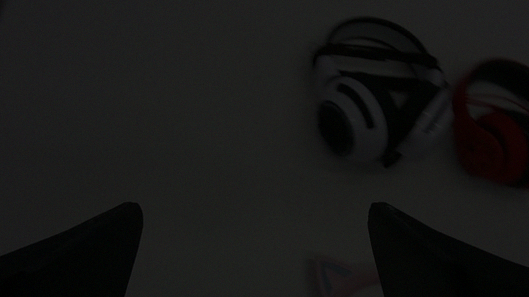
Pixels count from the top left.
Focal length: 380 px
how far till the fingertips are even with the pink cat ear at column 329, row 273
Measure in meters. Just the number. 0.089
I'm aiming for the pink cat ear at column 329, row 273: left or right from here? right
